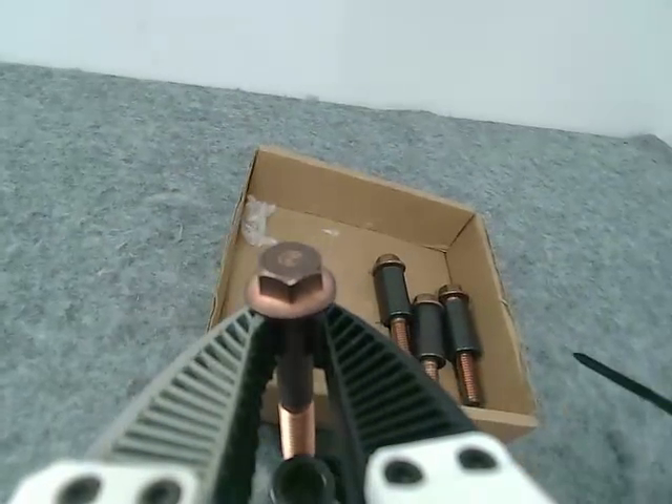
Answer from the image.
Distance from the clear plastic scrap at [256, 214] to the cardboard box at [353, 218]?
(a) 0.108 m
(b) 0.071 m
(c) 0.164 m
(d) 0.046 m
(b) 0.071 m
